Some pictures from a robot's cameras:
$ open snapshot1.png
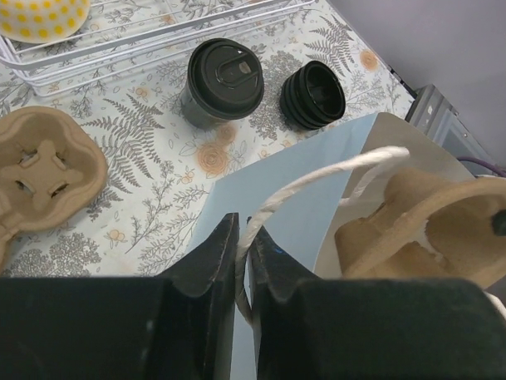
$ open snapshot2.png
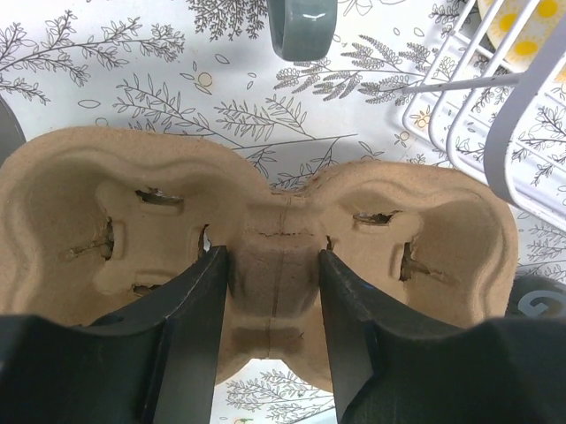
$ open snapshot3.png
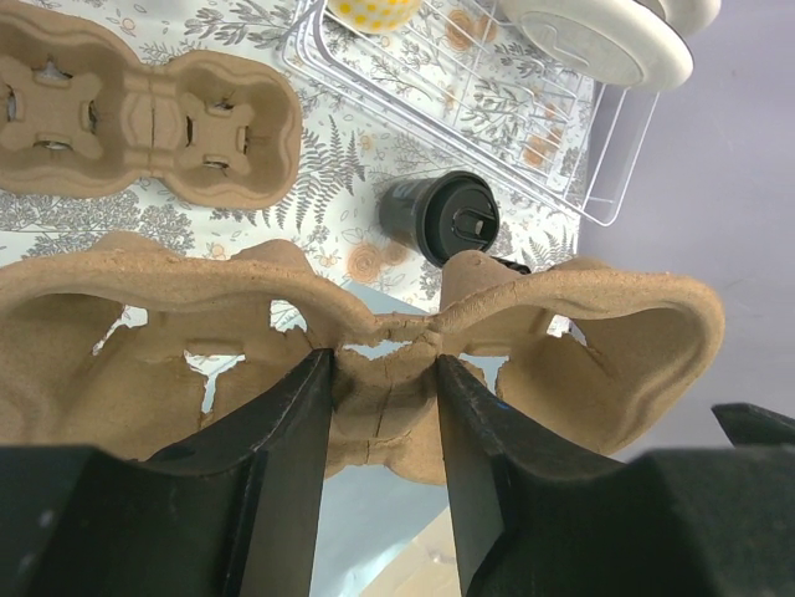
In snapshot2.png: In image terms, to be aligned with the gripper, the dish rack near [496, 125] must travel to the left.
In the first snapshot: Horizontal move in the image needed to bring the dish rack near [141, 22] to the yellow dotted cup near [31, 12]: left.
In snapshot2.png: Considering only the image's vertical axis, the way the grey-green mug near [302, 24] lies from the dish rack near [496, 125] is up.
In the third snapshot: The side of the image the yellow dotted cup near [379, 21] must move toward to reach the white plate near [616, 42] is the right.
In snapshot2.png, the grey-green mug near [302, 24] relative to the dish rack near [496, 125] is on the left.
